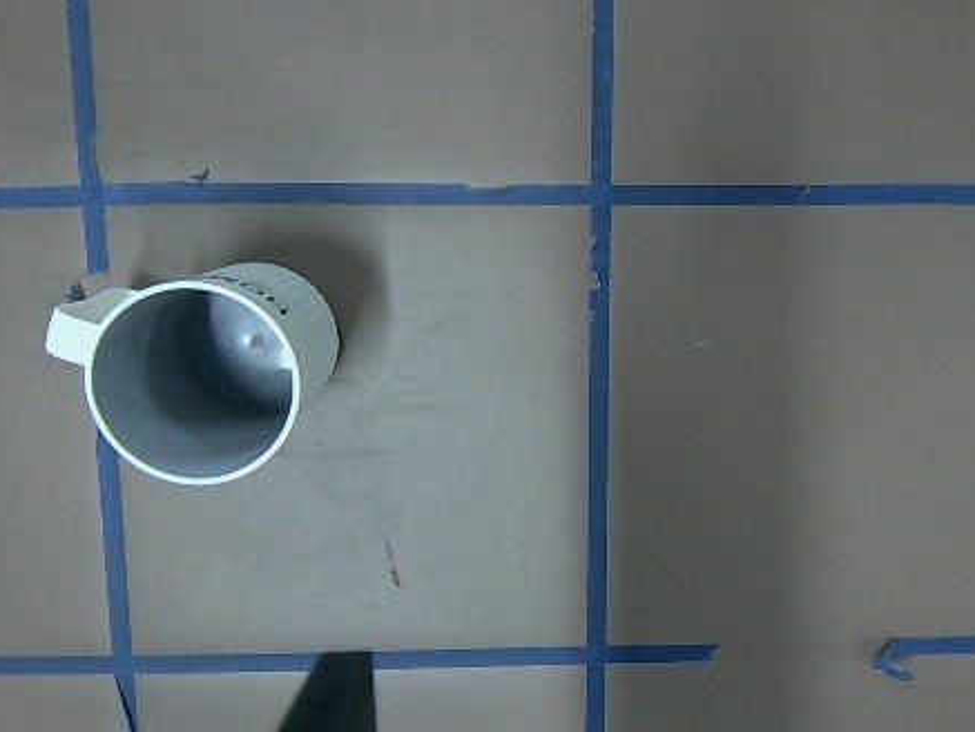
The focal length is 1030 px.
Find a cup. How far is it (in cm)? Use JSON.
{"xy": [206, 364], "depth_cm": 50.1}
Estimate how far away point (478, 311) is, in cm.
50.6
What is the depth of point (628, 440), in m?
0.520
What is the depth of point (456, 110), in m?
0.490
